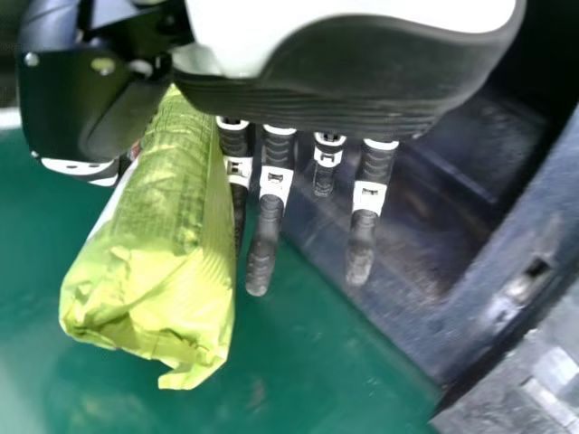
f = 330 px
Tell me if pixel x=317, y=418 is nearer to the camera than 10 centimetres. No.
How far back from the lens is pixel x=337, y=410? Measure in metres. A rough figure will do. 0.14 metres.
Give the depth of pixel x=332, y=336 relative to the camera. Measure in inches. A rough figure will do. 7 inches.
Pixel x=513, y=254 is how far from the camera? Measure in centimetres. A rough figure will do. 14 centimetres.
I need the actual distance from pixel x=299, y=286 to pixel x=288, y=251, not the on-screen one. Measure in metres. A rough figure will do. 0.03 metres.
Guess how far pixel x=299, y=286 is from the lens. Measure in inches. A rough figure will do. 8 inches.
